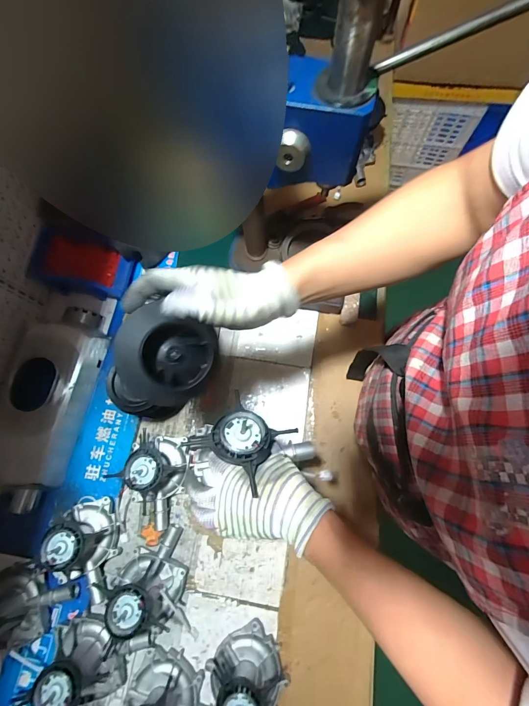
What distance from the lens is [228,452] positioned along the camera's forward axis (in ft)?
1.117

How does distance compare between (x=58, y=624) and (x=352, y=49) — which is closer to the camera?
(x=352, y=49)

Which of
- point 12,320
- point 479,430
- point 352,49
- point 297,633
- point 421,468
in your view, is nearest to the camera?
point 479,430

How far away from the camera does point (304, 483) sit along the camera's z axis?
34.1cm

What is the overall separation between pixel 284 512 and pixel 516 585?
20.4 centimetres

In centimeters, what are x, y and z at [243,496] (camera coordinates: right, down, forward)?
(-2.2, 15.3, 33.4)

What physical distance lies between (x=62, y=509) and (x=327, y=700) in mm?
551

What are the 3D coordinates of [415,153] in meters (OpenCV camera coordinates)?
(0.564, -0.744, 1.171)

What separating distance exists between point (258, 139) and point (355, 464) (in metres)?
0.898

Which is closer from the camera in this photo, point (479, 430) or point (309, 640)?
point (479, 430)

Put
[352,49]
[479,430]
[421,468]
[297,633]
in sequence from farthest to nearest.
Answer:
[297,633], [352,49], [421,468], [479,430]

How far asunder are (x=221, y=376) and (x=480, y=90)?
1.116 m

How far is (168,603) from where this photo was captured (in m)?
0.516

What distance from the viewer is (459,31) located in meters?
0.335

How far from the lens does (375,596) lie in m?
0.273

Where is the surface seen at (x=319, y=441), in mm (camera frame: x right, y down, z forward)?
(105, 168, 601)

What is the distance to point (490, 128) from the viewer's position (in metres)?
1.050

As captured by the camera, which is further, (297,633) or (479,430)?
(297,633)

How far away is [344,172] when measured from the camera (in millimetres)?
388

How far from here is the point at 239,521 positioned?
341mm

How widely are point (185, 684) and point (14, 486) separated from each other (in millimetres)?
421

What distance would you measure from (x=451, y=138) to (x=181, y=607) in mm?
1515

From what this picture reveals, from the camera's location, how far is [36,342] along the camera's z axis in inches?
23.29
